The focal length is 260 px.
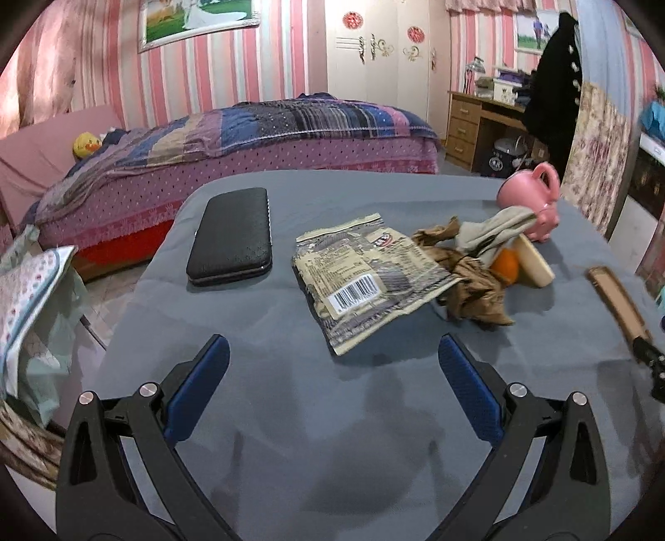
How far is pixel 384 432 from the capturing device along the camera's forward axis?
116 millimetres

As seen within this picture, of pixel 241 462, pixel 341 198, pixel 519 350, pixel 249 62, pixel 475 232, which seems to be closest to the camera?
pixel 241 462

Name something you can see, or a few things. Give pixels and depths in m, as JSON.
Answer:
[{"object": "barcode", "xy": [366, 279], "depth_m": 0.174}, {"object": "pink pig-shaped money box", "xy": [533, 204], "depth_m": 0.228}, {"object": "tabletop", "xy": [290, 416], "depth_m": 0.125}, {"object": "long black textured case", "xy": [231, 234], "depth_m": 0.238}]

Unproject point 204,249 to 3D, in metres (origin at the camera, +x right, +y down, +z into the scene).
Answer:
(-0.120, -0.014, 0.222)

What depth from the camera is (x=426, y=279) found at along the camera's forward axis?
0.557 ft

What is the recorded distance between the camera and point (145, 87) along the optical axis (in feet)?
5.46

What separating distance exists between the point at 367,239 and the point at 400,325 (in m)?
0.08

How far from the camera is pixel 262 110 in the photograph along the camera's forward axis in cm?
109.7

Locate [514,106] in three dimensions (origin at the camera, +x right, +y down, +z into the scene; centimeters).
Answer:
(140.1, -121.5, 131.5)

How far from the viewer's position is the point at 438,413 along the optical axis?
4.80 inches

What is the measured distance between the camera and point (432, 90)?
7.471 ft

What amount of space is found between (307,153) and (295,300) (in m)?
0.91

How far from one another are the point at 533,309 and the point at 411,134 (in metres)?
1.12

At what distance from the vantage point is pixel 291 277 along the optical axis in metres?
0.21

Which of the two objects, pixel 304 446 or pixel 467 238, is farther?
pixel 467 238

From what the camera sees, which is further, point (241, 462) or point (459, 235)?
point (459, 235)

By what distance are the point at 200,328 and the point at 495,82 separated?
280.8cm

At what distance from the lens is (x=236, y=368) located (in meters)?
0.15
